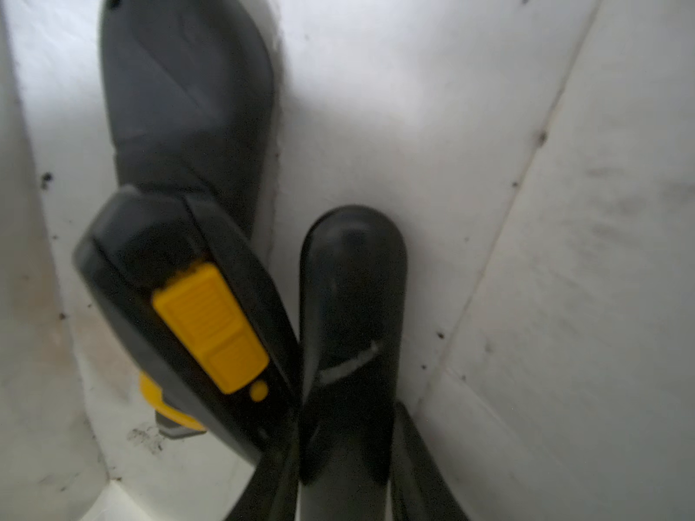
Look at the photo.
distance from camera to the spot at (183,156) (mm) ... 72
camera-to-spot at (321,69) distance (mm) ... 71
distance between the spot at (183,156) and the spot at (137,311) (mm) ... 35
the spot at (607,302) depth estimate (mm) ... 74
